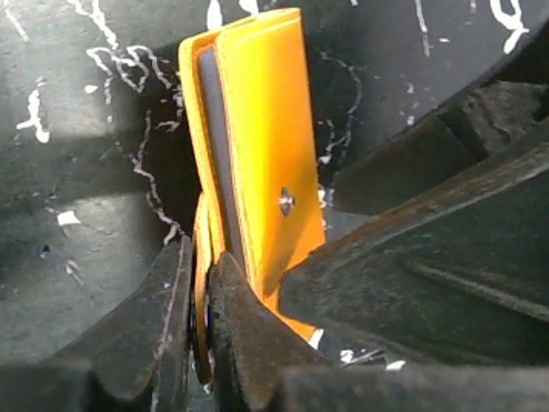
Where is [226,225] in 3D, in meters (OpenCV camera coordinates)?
(-0.013, 0.005, 0.159)

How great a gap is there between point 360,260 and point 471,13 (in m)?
0.162

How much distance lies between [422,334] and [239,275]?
50 mm

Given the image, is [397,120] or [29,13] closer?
[29,13]

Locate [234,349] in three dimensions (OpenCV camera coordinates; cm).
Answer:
(-0.6, 2.0, 8.6)

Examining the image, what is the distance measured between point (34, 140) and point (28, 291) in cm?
5.0

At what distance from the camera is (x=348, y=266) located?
14.7cm

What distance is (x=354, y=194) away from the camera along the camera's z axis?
0.225 m

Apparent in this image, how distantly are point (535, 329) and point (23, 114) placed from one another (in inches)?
5.89

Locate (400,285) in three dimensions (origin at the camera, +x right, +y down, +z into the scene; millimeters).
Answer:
(29, 18, 145)

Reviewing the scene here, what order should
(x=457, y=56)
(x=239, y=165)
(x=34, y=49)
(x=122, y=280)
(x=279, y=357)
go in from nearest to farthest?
1. (x=279, y=357)
2. (x=239, y=165)
3. (x=34, y=49)
4. (x=122, y=280)
5. (x=457, y=56)

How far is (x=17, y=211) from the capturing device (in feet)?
0.602

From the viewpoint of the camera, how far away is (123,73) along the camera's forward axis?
7.50 inches

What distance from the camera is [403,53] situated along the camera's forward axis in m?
0.248

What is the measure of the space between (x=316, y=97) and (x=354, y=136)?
2.5 cm

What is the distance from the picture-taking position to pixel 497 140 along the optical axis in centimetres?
20.4

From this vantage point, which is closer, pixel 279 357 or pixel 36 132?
pixel 279 357

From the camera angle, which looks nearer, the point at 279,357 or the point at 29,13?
the point at 279,357

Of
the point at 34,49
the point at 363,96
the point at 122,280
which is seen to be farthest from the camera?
the point at 363,96

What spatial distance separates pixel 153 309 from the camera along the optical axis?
10.2 centimetres

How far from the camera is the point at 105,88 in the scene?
189mm

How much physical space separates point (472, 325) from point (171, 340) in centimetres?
8.1

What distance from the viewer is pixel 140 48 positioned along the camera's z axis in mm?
191
